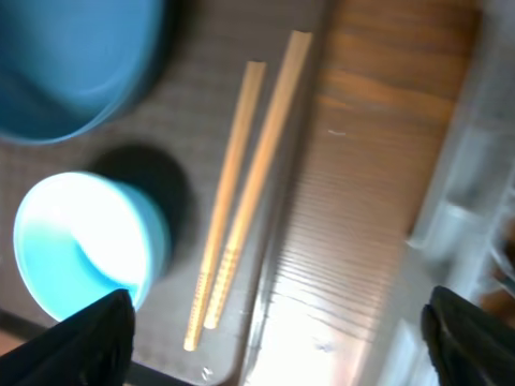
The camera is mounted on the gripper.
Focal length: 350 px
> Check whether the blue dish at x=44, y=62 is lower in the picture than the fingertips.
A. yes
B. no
B
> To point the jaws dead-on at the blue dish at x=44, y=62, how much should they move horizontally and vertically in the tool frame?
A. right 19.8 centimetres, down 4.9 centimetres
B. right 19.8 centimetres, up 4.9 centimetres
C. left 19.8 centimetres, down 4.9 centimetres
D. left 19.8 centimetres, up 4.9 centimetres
D
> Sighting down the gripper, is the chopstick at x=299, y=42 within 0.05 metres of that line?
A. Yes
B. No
B
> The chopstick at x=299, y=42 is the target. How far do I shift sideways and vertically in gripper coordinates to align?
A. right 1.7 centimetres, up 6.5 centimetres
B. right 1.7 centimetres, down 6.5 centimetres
A
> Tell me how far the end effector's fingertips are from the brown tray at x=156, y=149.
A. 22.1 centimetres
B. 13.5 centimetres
A
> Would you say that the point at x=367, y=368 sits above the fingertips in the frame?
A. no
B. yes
A
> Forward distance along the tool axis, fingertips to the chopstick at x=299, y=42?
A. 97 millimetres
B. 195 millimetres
B
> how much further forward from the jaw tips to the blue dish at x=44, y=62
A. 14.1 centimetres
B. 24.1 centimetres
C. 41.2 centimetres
B
